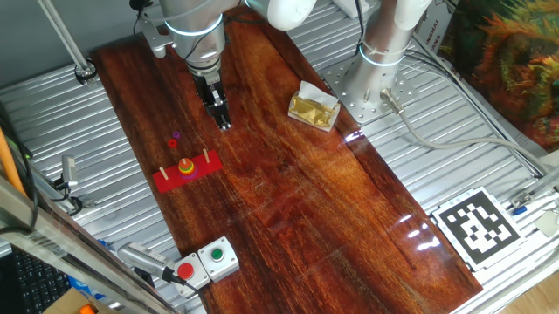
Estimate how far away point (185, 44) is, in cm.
70.7
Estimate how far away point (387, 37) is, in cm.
99.6
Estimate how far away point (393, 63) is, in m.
1.086
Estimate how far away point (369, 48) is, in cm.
105.4
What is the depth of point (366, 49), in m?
1.067
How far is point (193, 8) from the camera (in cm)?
63.6
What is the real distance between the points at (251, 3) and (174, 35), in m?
0.151
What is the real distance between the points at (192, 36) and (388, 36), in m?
0.525
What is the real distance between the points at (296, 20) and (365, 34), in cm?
44.8
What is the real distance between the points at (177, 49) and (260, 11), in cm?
18.1
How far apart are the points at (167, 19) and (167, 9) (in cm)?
3.0
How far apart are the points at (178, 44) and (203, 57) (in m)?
0.048
